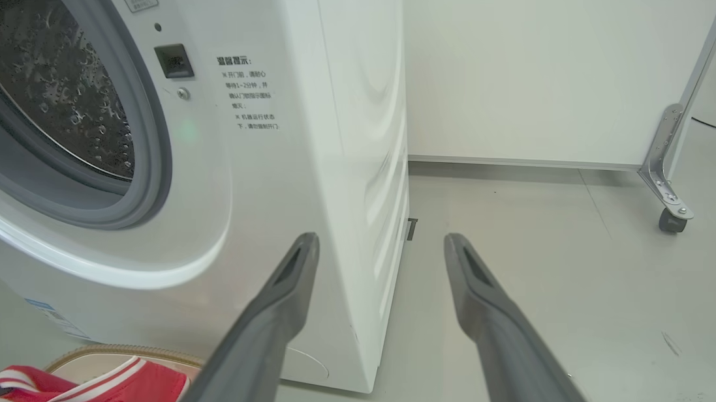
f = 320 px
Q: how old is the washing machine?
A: i can't tell its age from a photo.
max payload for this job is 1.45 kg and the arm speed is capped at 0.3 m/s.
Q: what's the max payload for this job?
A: the max payload is 1.45 kg.
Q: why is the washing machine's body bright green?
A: it isn't green, the washing machine's body is white.
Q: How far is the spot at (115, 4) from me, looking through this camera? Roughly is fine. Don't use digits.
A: twenty-two centimetres
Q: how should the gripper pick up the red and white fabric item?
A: pinch a loose fold of the fabric gently and lift it slowly so it doesn't snag on anything.
